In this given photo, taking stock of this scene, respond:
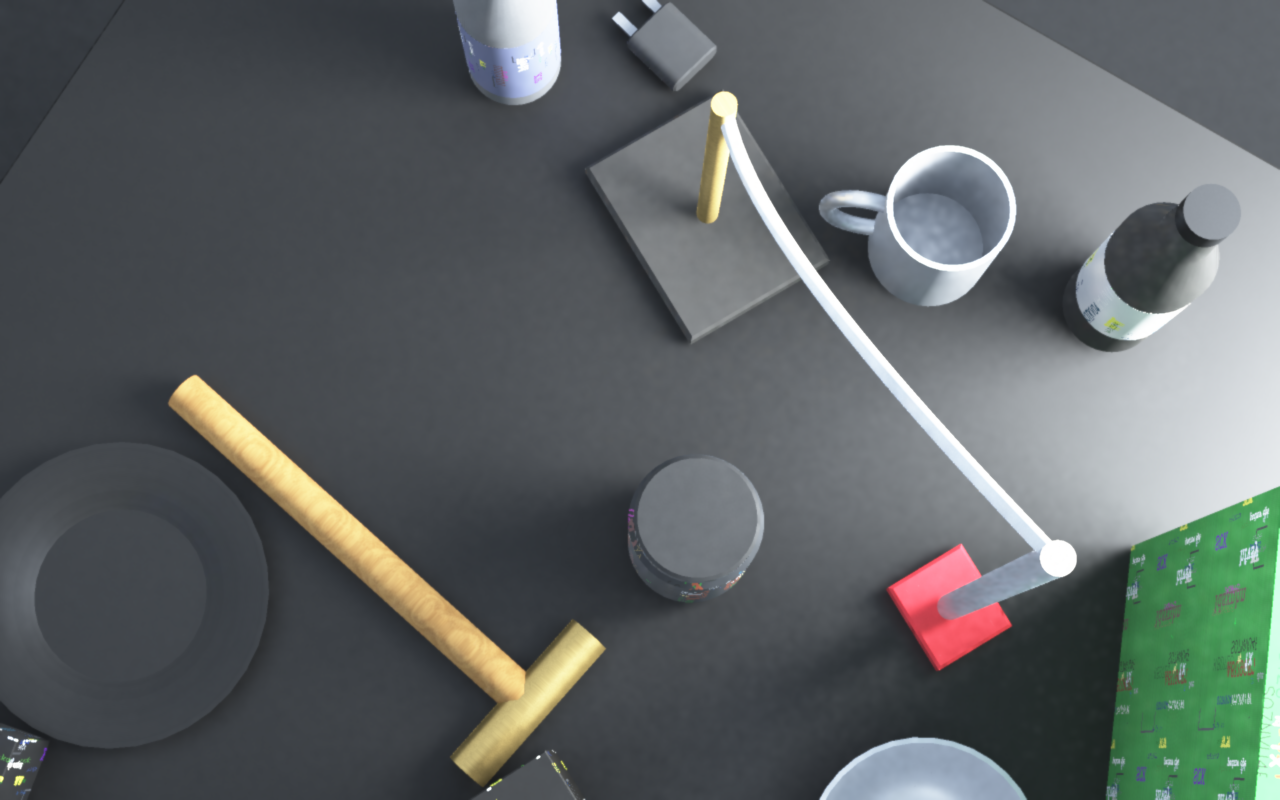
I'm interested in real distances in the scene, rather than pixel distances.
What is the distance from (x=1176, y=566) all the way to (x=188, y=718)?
0.585 meters

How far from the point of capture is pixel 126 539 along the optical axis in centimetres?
128.1

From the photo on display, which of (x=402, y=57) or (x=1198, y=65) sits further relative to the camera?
(x=1198, y=65)

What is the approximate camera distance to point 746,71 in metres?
1.339

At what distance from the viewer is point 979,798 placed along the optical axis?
124.6 centimetres

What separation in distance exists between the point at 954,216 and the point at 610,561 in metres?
0.307

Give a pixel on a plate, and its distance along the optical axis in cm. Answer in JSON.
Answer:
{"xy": [125, 594], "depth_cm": 127.6}

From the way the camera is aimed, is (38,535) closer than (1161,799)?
No

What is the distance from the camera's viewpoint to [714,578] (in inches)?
45.58

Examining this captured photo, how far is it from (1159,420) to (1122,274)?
0.533 ft

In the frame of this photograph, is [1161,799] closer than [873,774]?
Yes

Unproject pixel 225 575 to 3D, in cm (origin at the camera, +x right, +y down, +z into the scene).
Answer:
(-25.2, 10.7, 127.3)

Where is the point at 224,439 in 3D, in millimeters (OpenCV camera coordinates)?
(-253, 24, 1272)

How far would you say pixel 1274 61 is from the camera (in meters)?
2.025

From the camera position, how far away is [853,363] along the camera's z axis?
130.8cm

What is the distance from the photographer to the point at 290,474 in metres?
1.269

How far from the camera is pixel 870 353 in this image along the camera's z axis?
1.085 m

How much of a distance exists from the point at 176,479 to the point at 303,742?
0.584 ft

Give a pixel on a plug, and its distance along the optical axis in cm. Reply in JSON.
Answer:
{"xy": [668, 44], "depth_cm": 132.2}
